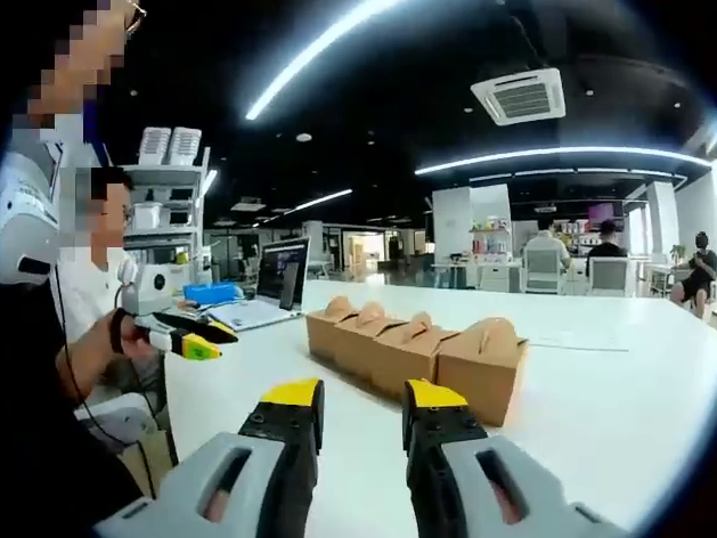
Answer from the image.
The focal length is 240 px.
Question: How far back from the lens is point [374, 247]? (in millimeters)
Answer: 5242 millimeters.

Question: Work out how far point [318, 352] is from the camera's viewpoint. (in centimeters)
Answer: 44.8 centimeters.

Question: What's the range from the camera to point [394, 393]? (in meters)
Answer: 0.292 meters.

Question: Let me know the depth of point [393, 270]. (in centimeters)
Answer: 510.0 centimeters.

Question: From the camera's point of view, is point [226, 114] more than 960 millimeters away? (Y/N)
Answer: Y.

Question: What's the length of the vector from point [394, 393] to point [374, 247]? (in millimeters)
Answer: 4999 millimeters.

